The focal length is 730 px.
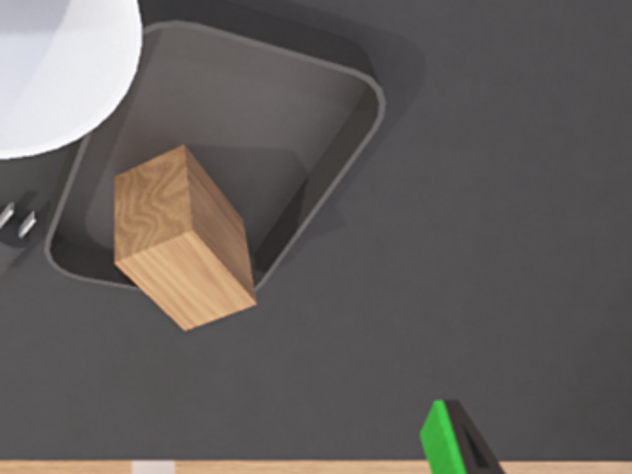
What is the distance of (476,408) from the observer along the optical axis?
0.63 m

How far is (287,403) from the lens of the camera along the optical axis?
574 mm

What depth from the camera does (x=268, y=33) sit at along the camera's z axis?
299mm

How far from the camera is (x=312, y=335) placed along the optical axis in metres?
0.51

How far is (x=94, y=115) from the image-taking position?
0.704ft

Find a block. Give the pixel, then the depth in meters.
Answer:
[181,239], 0.320 meters

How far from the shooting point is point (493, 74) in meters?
0.36

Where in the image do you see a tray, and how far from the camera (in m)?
(227,125), 0.349 m

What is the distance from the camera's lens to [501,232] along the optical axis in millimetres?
456
